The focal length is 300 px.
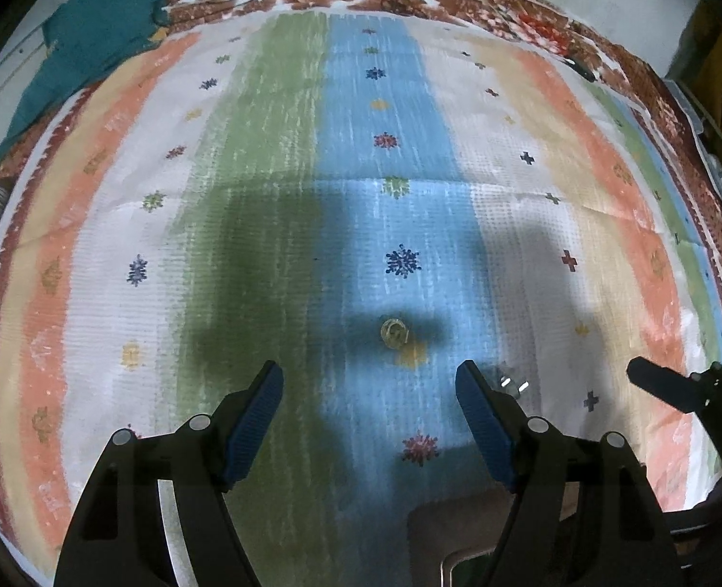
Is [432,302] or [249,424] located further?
[432,302]

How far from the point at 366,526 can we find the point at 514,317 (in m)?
0.17

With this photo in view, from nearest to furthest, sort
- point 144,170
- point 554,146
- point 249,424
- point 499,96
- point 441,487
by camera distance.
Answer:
point 249,424 < point 441,487 < point 144,170 < point 554,146 < point 499,96

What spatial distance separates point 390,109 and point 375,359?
8.82 inches

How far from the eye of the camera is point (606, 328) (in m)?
0.18

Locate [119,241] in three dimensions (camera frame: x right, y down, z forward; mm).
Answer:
(-190, -40, 171)

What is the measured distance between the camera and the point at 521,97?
0.28 m

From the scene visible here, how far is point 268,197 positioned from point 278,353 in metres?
0.11

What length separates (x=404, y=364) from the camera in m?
0.17

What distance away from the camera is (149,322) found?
0.517 feet

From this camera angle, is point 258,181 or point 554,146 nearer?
point 258,181

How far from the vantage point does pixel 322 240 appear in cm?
18.8

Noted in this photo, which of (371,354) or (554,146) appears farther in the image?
(554,146)

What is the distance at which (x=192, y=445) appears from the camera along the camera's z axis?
6.4 centimetres

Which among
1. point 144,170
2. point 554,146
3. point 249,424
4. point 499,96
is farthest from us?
point 499,96

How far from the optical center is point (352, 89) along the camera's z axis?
24.5 centimetres

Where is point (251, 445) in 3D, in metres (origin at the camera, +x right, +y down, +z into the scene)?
(-0.036, 0.049, 0.082)

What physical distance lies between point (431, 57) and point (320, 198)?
278mm

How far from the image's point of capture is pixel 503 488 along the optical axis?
0.15 meters

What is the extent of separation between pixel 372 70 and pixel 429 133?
0.387ft

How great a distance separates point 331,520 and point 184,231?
20.9 cm

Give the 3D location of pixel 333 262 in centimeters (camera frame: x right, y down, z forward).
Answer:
(-1.7, -2.0, 18.5)

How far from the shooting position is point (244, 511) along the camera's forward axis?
0.13 meters
